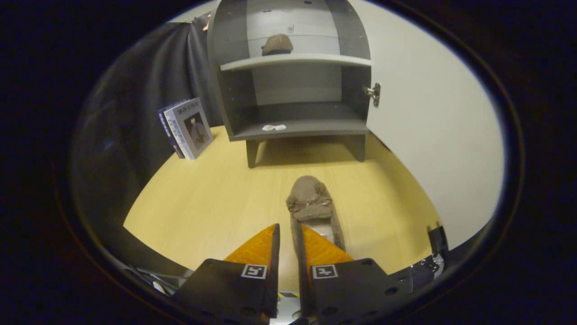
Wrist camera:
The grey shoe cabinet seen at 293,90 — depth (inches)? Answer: About 21.2 inches from the camera.
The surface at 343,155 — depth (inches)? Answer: About 17.7 inches from the camera.
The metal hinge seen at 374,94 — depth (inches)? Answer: About 9.7 inches from the camera.
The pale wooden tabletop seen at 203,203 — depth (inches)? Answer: About 12.7 inches from the camera.
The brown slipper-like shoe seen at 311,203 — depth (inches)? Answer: About 9.0 inches from the camera.
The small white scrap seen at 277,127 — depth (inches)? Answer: About 13.9 inches from the camera.
